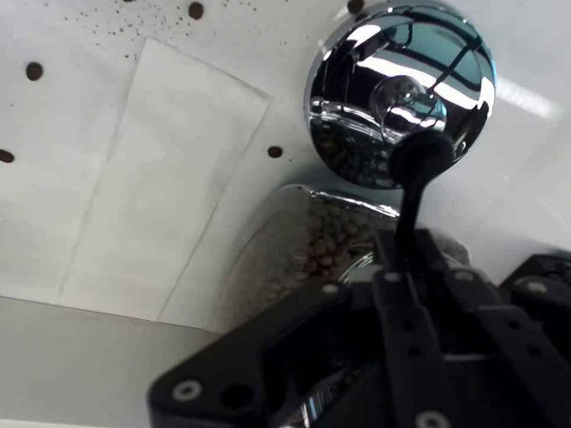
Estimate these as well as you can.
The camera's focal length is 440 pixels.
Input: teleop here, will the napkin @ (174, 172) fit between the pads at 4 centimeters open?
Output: no
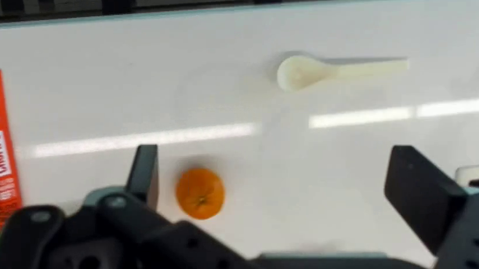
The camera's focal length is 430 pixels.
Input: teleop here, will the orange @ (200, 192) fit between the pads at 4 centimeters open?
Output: no
